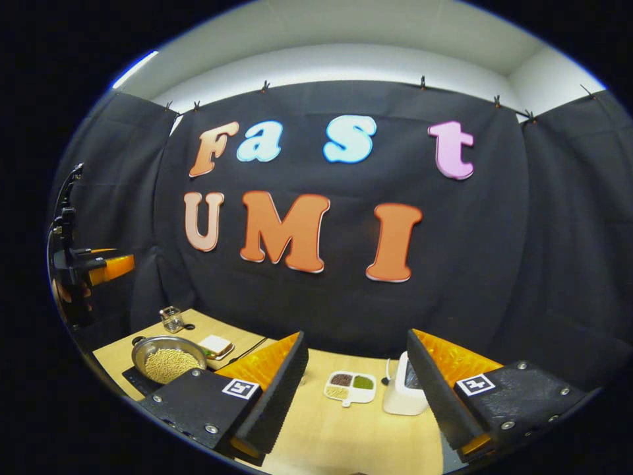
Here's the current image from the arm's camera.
**The spot at pixel (x=212, y=124) closer than 0.5 meters to the lens?**
No.

**Find the depth of the spot at pixel (x=221, y=239). Answer in m. Number only.**
0.798

**Relative to the camera, is the spot at pixel (x=327, y=270) nearer than the spot at pixel (x=180, y=192)?**
Yes.

**Depth of the spot at pixel (x=431, y=207) from the viewer? Answer in m. Number only.**
0.550

**distance camera the spot at pixel (x=291, y=280)
Answer in m. Number only.**
0.730

**From this vantage point, how far off is the spot at pixel (x=250, y=378)? Answer in m. Number only.**
0.081

